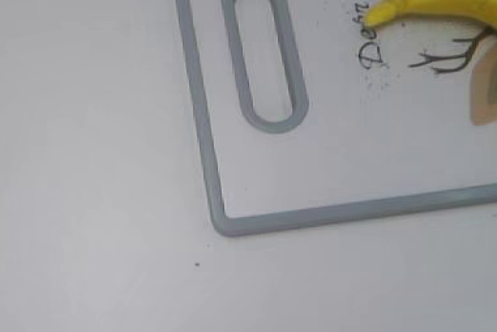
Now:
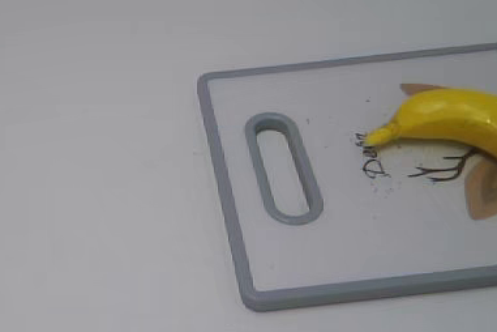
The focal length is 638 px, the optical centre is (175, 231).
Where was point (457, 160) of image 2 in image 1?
[467, 43]
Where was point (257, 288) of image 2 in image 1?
[229, 215]
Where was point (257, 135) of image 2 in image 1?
[236, 1]
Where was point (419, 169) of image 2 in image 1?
[422, 56]
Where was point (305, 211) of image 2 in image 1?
[288, 114]
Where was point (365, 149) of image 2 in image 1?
[364, 28]
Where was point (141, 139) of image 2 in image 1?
[97, 4]
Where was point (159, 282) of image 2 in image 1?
[122, 203]
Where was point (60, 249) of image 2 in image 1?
[8, 159]
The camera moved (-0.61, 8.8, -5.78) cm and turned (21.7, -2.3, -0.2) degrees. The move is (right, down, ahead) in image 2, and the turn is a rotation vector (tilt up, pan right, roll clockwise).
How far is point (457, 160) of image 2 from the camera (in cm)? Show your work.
Same point in image 1: (467, 43)
Lens distortion: small
With the camera's turn undone = (467, 43) rotated by (-21.7, 2.3, 0.2) degrees = (487, 290)
Shift in y = 290 - 160 = 130 px
Pixels from centre = 290 - 231 = 59 px
Depth = (focal length * move down - pixels from centre * move ahead) / shift = (638 * 8.8 - 59 * (-5.78)) / 130 = (5614.4 - (-341.02)) / 130 = 5955.42 / 130 = 45.8 cm
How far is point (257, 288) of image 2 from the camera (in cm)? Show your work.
Same point in image 1: (229, 215)
Lens distortion: small
With the camera's turn undone = (229, 215) rotated by (-21.7, 2.3, 0.2) degrees = (259, 467)
Shift in y = 467 - 288 = 179 px
Pixels from centre = 467 - 231 = 236 px
Depth = (focal length * move down - pixels from centre * move ahead) / shift = (638 * 8.8 - 236 * (-5.78)) / 179 = (5614.4 - (-1364.08)) / 179 = 6978.48 / 179 = 39.0 cm
